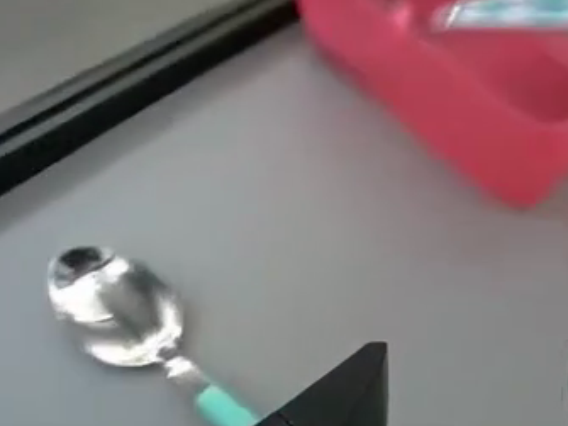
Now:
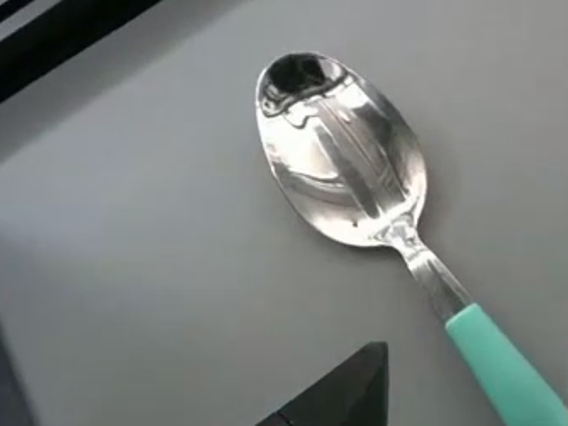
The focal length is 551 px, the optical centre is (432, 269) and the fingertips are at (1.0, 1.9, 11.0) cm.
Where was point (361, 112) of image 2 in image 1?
[125, 276]
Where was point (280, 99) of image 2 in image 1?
[69, 276]
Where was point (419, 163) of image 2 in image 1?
[172, 303]
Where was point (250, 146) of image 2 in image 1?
[41, 309]
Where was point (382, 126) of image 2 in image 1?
[141, 283]
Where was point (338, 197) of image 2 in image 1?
[110, 333]
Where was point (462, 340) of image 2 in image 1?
[208, 412]
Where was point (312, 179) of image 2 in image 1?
[90, 323]
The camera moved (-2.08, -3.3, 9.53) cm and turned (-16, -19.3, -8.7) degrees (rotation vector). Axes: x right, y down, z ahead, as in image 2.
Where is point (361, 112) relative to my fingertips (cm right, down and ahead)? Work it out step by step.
Match in image 1: (125, 276)
Lens distortion: small, but there's too little parallax to triangulate reliably
Estimated depth ~ 14.5 cm
Right of the camera = (x - centre x) * depth / focal length = (361 - 432) * 14.5 / 551 = -1.9 cm
Down from the camera = (y - centre y) * depth / focal length = (112 - 269) * 14.5 / 551 = -4.1 cm
Offset = (right, down, depth) - fingertips = (-1.9, -4.1, 14.5) - (1.0, 1.9, 11.0) = (-2.9, -6.0, 3.5) cm
Is that point where the fingertips would close? no
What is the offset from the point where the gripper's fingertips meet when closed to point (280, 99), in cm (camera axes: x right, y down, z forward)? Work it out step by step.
Match in image 1: (69, 276)
Lens distortion: small, but there's too little parallax to triangulate reliably
Estimated depth ~ 14.7 cm
Right of the camera = (x - centre x) * depth / focal length = (280 - 432) * 14.7 / 551 = -4.1 cm
Down from the camera = (y - centre y) * depth / focal length = (99 - 269) * 14.7 / 551 = -4.5 cm
Offset = (right, down, depth) - fingertips = (-4.1, -4.5, 14.7) - (1.0, 1.9, 11.0) = (-5.1, -6.4, 3.7) cm
Is that point where the fingertips would close? no
